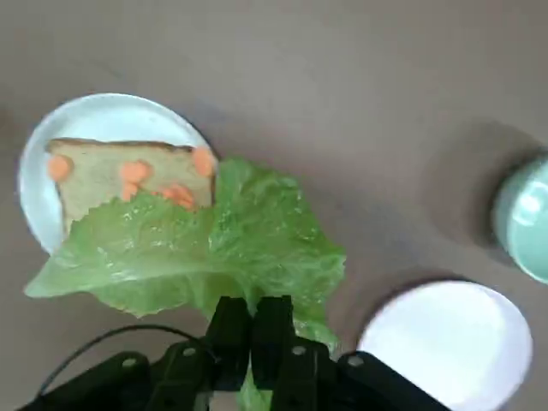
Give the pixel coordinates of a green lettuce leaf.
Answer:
(214, 244)

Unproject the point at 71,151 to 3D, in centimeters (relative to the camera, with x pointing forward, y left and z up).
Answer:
(28.6, 17.9, 5.1)

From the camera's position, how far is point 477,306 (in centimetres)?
35.0

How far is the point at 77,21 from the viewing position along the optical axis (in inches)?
11.11

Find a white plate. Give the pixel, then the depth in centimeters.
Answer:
[103,116], 29.4 centimeters

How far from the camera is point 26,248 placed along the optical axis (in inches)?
13.15

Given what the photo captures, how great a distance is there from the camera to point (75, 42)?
0.286 meters

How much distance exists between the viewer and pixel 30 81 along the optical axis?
0.294 meters

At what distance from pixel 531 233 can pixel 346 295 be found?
190mm

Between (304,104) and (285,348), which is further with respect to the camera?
(304,104)

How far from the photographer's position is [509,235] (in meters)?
0.290

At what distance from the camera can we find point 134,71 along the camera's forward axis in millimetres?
293

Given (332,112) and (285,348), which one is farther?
(332,112)

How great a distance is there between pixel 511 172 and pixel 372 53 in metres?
0.178

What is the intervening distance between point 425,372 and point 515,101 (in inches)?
11.68

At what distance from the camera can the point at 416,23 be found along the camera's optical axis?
0.285 m

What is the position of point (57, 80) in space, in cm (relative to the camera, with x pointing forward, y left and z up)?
(29.4, 19.6, 11.5)

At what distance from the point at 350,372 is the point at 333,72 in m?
0.264

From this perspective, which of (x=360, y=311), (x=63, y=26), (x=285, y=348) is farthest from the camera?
(x=360, y=311)

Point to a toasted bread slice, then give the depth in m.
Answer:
(120, 175), 0.294 m
